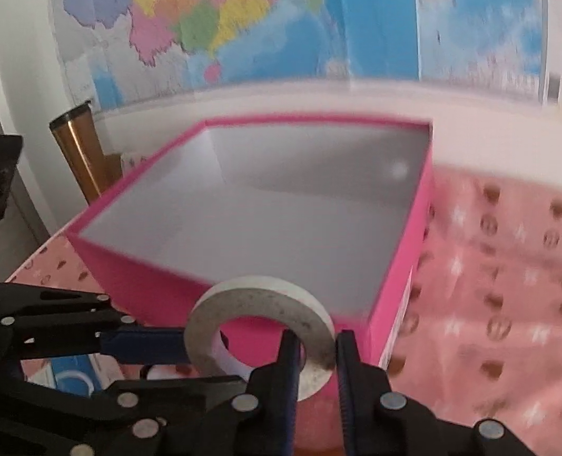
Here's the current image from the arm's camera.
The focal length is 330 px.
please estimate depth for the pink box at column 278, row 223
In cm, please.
37.3 centimetres.
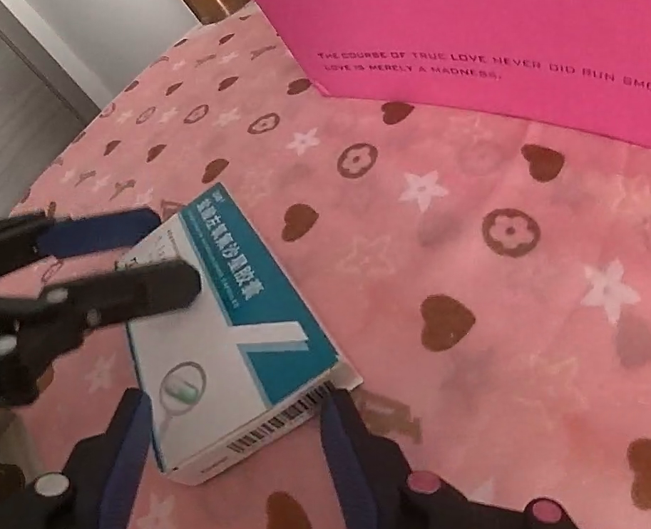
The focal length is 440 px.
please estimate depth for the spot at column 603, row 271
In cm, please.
11.6 centimetres.
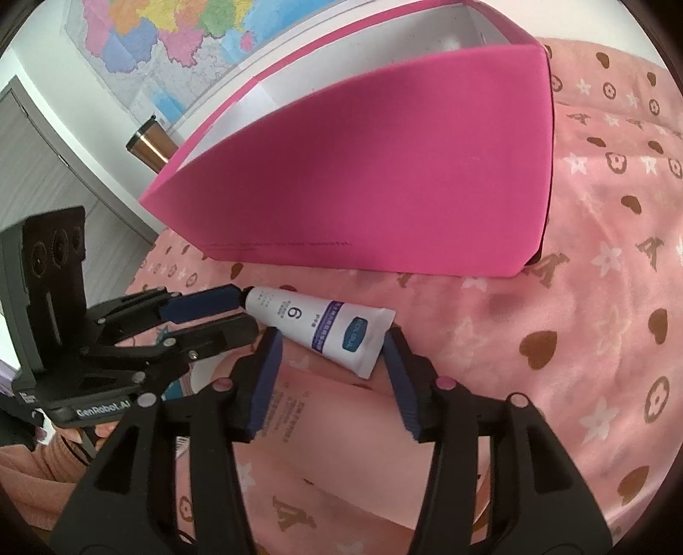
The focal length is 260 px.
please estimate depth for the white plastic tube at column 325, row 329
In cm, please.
13.1 centimetres.
